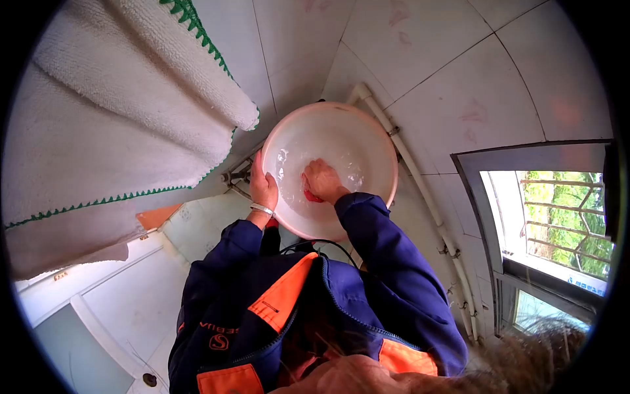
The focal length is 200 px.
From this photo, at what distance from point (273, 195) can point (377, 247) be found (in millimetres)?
239

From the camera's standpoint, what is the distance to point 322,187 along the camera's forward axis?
1.716 ft

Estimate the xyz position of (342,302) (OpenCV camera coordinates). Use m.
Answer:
(0.039, 0.137, 0.221)

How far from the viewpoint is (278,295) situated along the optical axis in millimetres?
204

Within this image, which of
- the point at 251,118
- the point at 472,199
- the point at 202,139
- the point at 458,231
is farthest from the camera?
the point at 458,231

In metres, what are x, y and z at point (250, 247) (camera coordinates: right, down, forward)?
(-0.121, 0.112, 0.386)

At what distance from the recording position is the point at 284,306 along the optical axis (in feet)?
0.635

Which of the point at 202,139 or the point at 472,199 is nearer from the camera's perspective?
the point at 202,139

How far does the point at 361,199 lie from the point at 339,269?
0.207 meters

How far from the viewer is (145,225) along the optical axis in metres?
1.184

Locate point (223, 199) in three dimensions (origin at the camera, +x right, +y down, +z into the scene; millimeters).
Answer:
(-560, 49, 1213)

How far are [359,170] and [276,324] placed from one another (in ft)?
1.567

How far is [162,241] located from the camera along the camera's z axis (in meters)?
1.168

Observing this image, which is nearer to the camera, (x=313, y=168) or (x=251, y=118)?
(x=251, y=118)

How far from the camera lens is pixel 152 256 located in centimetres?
102.4

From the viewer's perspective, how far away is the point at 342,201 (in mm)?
474

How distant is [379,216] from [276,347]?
311 millimetres

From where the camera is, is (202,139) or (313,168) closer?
(202,139)

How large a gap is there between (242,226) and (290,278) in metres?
0.210

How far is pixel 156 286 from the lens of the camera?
86.0 centimetres

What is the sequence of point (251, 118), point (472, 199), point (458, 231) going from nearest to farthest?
point (251, 118), point (472, 199), point (458, 231)

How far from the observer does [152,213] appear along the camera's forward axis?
3.819 feet

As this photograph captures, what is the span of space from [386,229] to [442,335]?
0.769 feet
